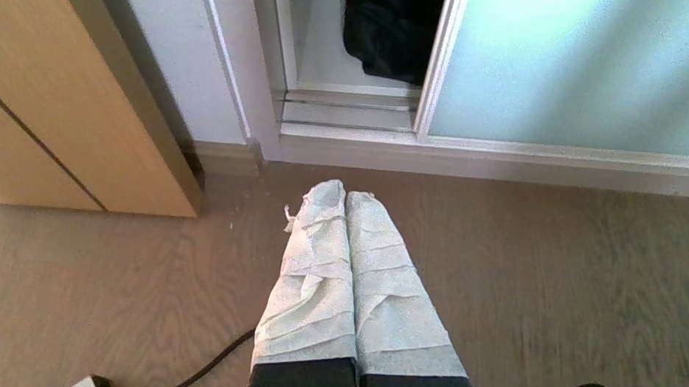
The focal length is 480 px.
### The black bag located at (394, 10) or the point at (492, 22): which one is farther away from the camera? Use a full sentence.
Ranking the black bag located at (394, 10) and the point at (492, 22) by depth, the farther comes out as the black bag located at (394, 10).

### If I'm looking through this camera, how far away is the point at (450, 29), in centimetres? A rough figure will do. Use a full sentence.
The camera sees the point at (450, 29) at a depth of 56cm.

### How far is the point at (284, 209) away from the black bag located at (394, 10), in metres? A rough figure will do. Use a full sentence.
As the crow flies, the point at (284, 209) to the black bag located at (394, 10) is 0.35m.

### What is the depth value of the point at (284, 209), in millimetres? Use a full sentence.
The distance from the camera to the point at (284, 209) is 788mm.

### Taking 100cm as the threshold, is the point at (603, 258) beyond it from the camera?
No

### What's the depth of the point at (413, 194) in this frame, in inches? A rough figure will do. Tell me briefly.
The depth of the point at (413, 194) is 32in.

